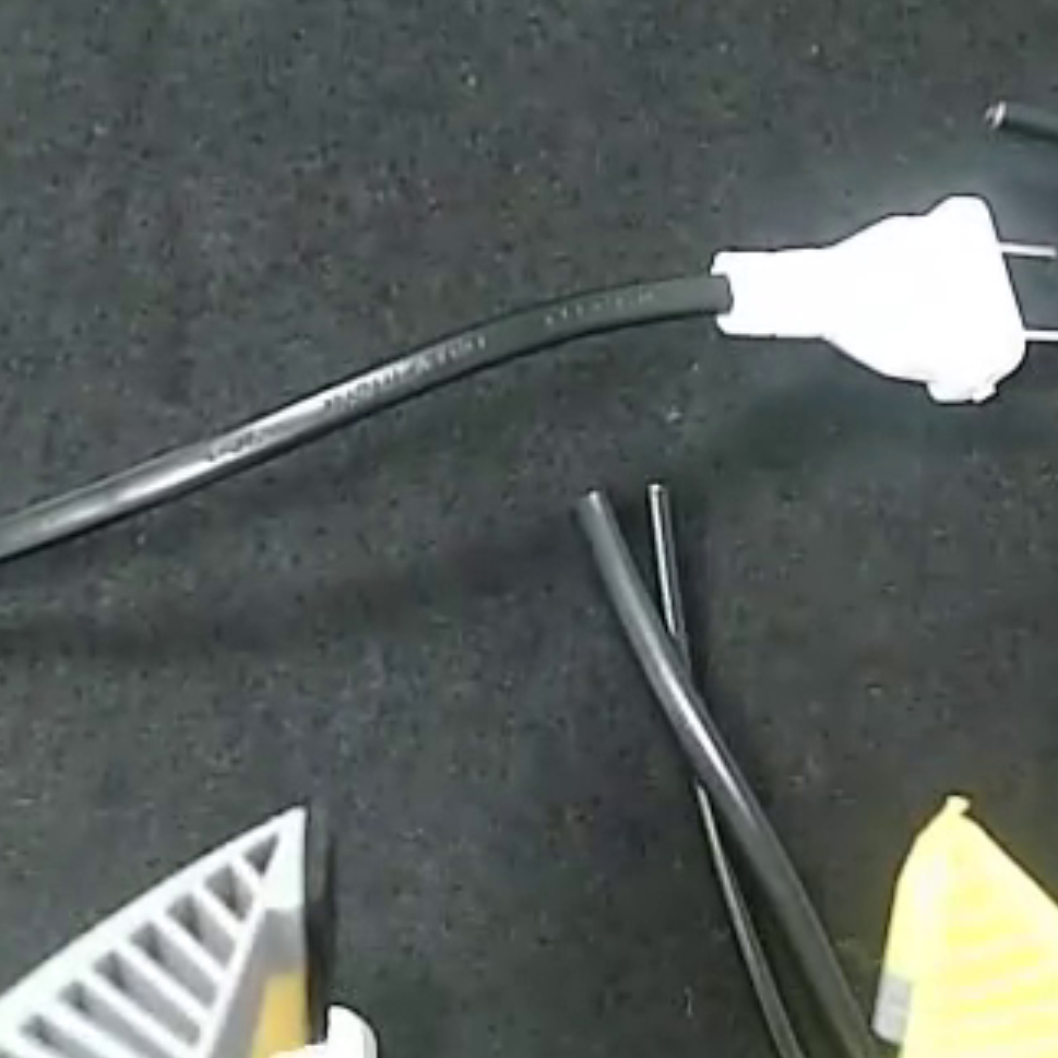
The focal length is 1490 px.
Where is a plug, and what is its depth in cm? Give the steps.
Position in the image: (912, 299)
Endpoints: (875, 223), (913, 382)
Apparent size = sqrt((913 - 875)^2 + (382 - 223)^2) = 163 px
Actual size ≈ 2.0 cm
Depth = focal length * actual size / apparent size = 1490 * 2.0 / 163 = 18.3 cm
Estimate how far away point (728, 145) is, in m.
0.203
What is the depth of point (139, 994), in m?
0.105
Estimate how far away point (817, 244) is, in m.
0.199
